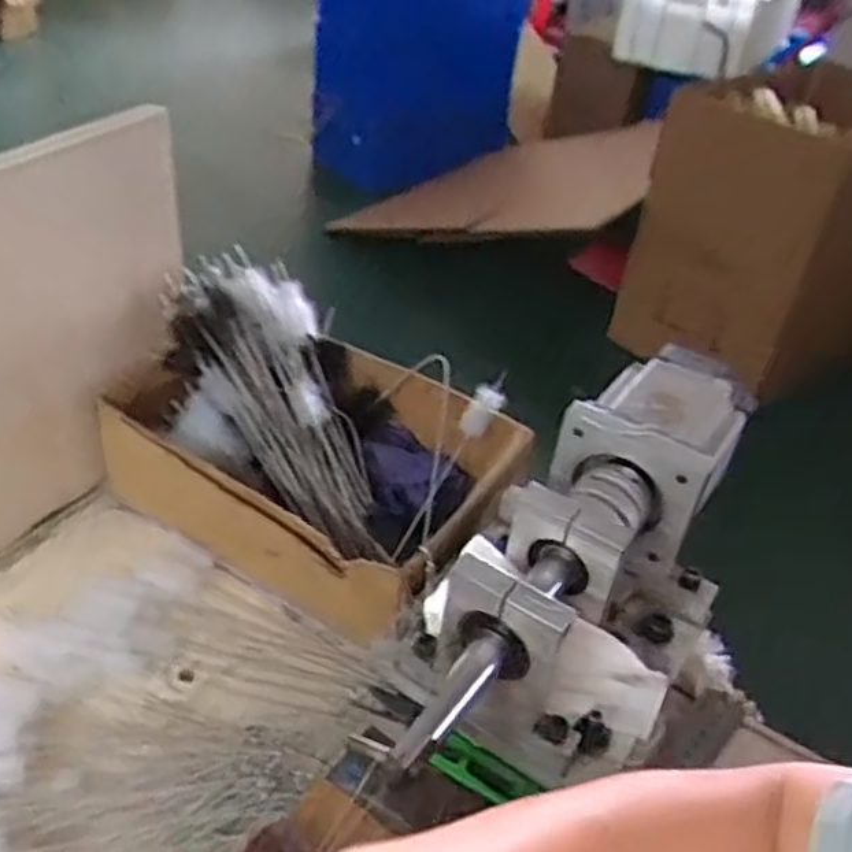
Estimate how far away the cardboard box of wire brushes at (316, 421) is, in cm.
65.8
